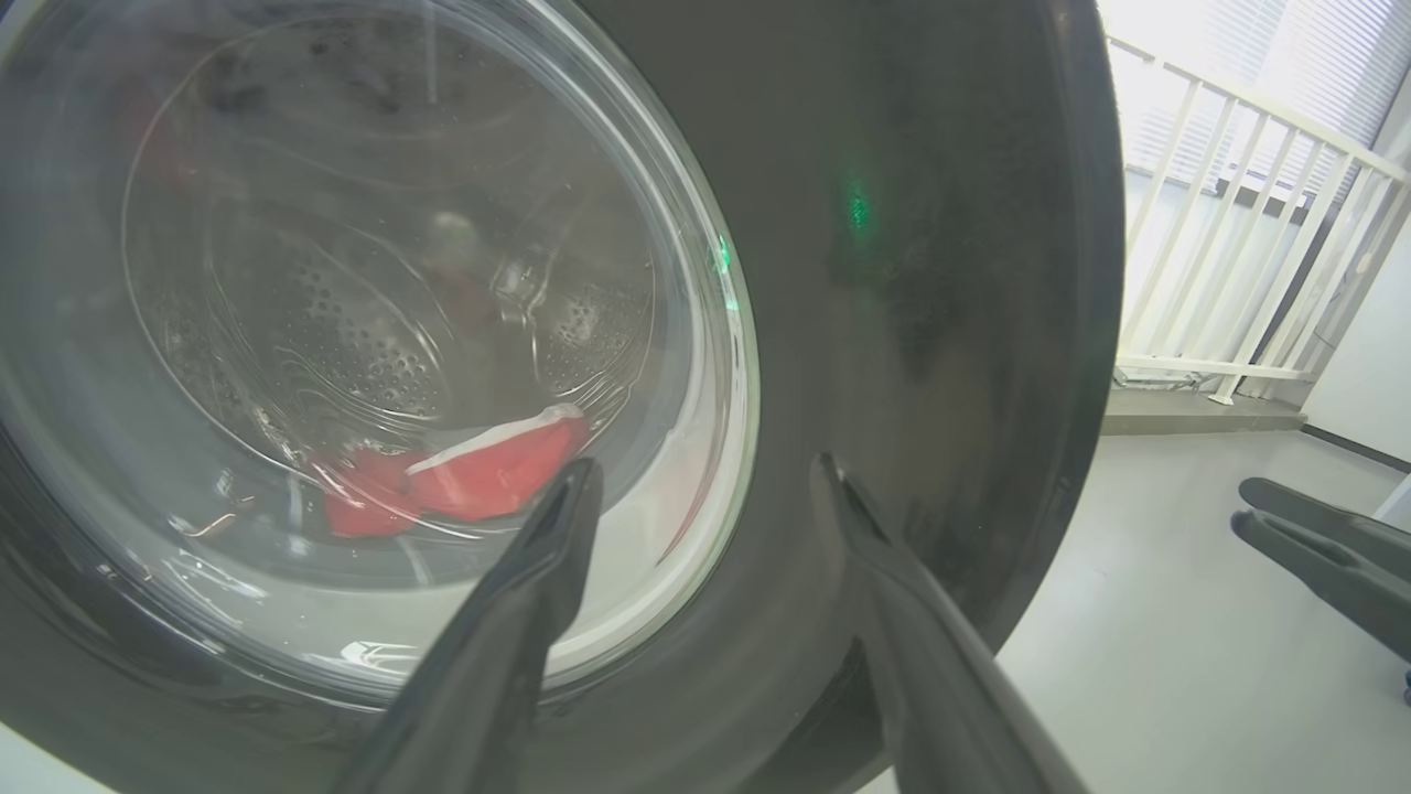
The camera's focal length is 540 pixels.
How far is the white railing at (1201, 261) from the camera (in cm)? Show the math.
True size ≈ 77.0 cm
Edge pixels: (1161, 369), (1265, 96)
Size in pixels = √((1265 − 1161)² + (369 − 96)²) = 292 px
Distance from the camera = focal length × true size ÷ size in pixels = 540 × 77.0 ÷ 292 = 142.4 cm
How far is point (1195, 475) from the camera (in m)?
1.200
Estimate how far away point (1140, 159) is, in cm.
136.5
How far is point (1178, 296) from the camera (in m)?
1.511
